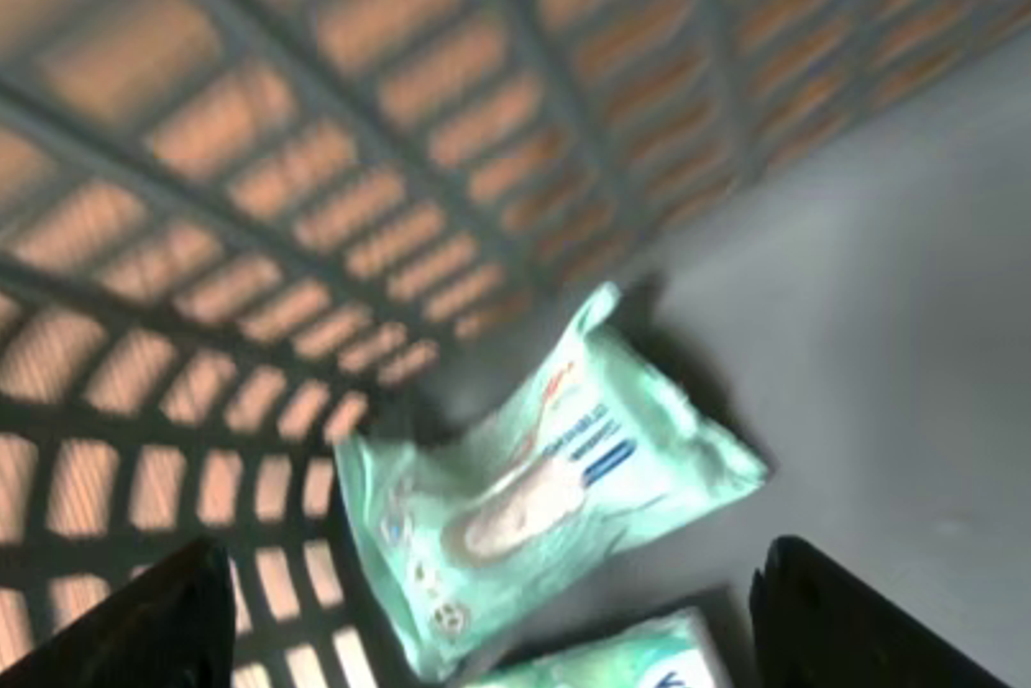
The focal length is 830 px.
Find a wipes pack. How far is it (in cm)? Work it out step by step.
Location: (495, 512)
Edge pixels: (366, 576), (676, 388)
Span in the image = sqrt((676 - 366)**2 + (576 - 388)**2) = 363 px
Actual span ~ 11.2 cm
Depth = focal length * actual span / span in the image = 830 * 11.2 / 363 = 25.6 cm
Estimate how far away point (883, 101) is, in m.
0.247
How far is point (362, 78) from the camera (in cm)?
15.3
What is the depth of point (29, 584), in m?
0.181
